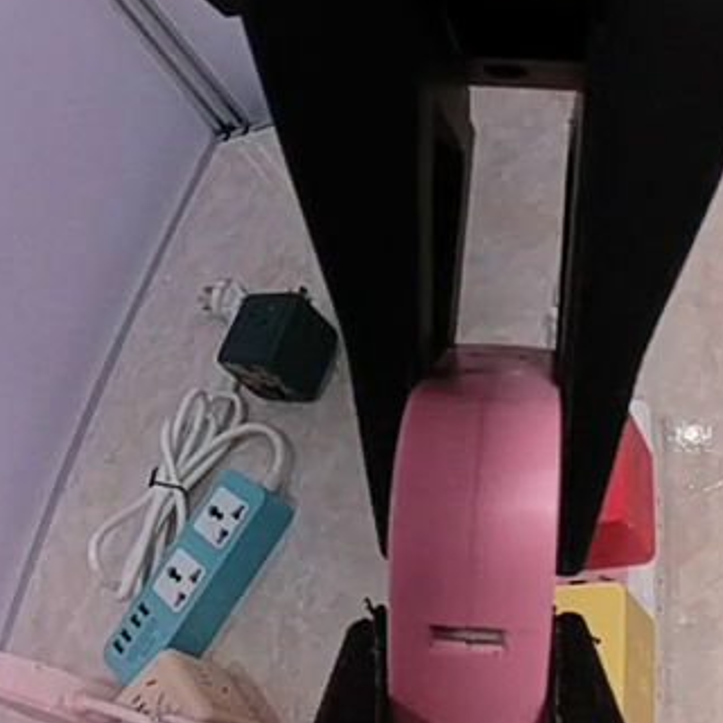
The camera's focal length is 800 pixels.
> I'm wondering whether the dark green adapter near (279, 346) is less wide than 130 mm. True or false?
true
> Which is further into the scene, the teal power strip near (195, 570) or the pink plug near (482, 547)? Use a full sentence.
Comparing the teal power strip near (195, 570) with the pink plug near (482, 547), the object at greater depth is the teal power strip.
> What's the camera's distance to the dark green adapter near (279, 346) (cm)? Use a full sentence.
The dark green adapter near (279, 346) appears at a camera distance of 51.8 cm.
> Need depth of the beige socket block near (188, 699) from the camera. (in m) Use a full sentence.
The beige socket block near (188, 699) appears at a camera distance of 0.363 m.
